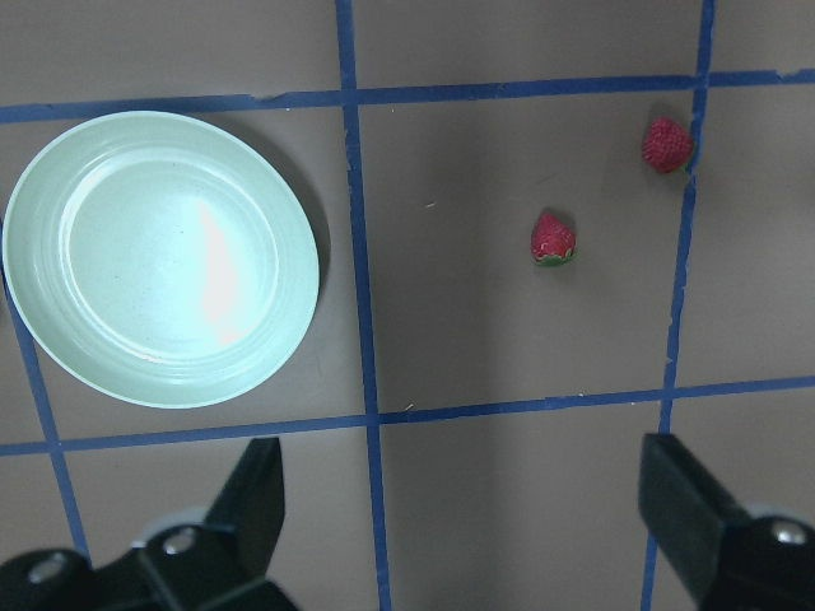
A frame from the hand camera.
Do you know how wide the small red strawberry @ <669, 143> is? I'd say 3.2 centimetres.
